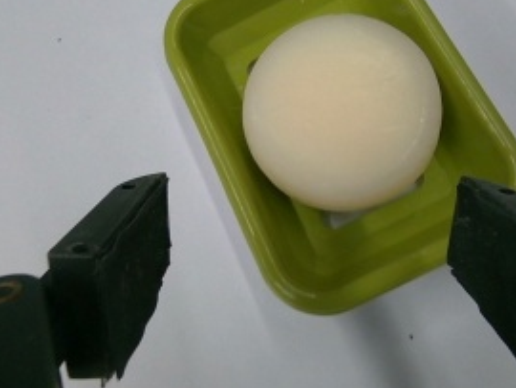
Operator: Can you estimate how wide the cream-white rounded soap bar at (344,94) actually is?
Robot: 6.2 cm.
